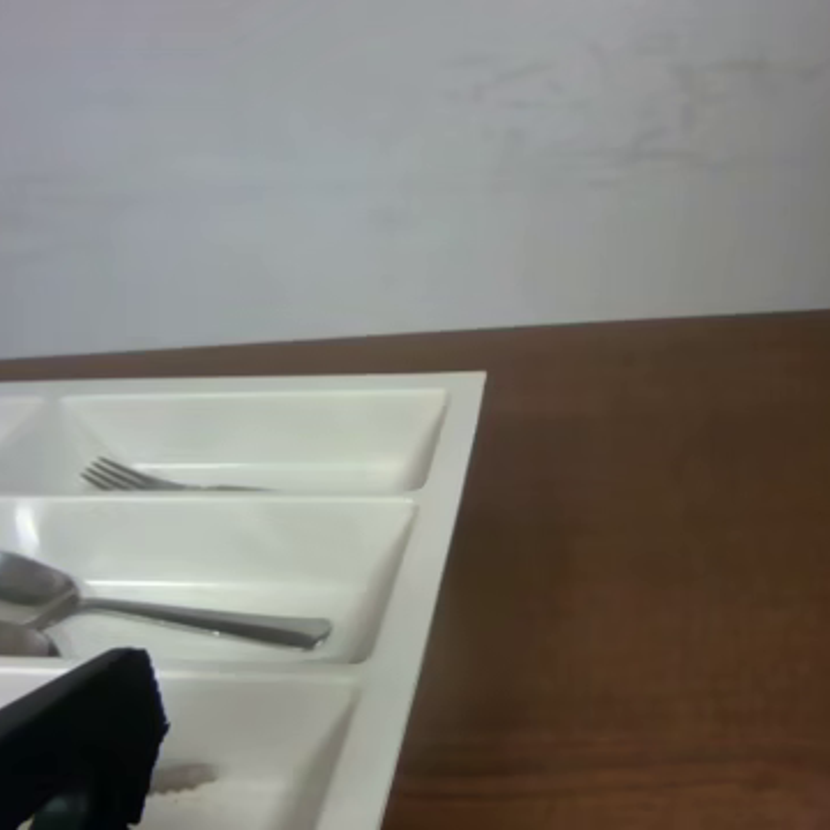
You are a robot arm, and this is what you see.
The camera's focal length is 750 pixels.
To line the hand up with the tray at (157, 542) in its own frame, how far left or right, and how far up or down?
It's 0.171 meters left and 0.136 meters down.
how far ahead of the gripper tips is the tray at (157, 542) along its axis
Approximately 0.229 meters.
